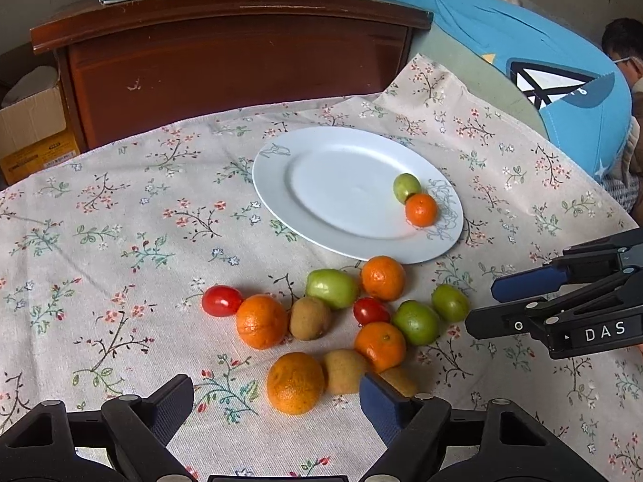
Query: How wide do my fingers need to spread to hold the kiwi in centimeters? Digits only.
Result: 2.5
Query: Could you estimate how far the blue cushion is from the camera in centimeters? Digits only.
Result: 25.2
Query: Which is closest to the camera between the cardboard box and the white plate?
Result: white plate
